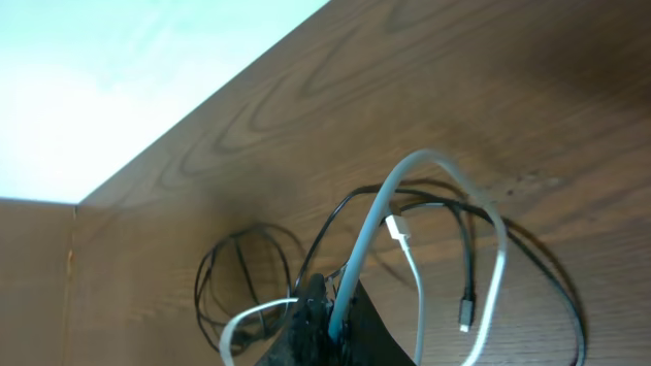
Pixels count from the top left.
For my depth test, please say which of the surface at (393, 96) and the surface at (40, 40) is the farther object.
The surface at (40, 40).
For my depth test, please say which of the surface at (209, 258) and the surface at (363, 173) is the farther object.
The surface at (209, 258).
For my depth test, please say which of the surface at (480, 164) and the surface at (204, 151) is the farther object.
The surface at (204, 151).
